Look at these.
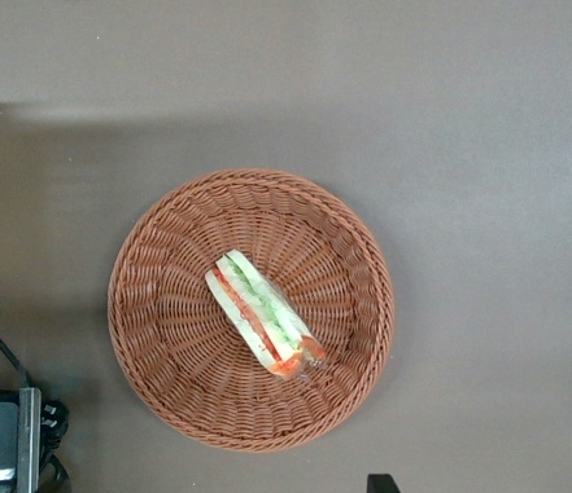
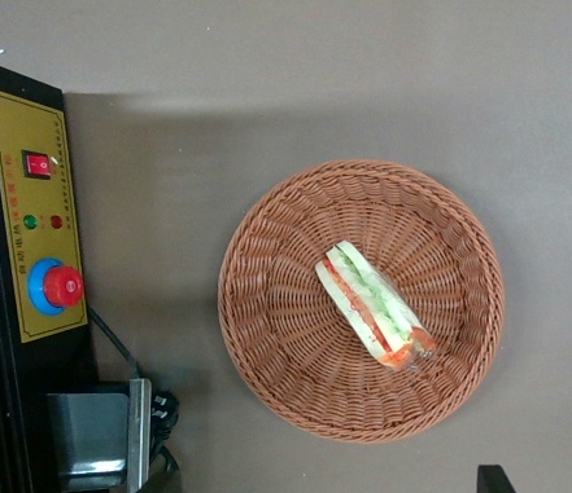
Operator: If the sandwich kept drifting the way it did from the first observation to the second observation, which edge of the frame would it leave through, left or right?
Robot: Right.
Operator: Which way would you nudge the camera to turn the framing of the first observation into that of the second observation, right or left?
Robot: Left.
